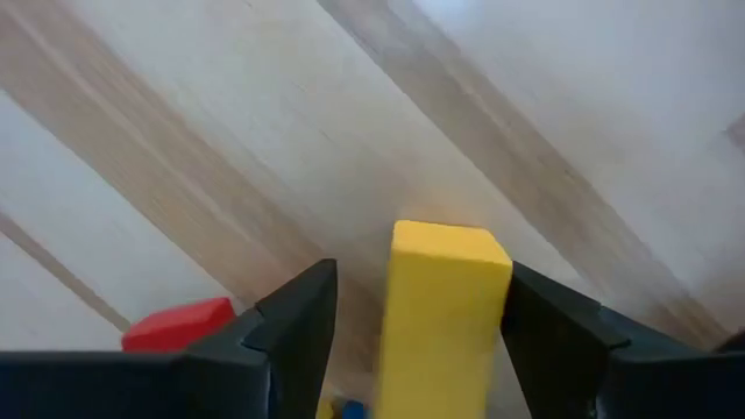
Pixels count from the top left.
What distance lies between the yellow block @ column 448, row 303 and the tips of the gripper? 2 cm
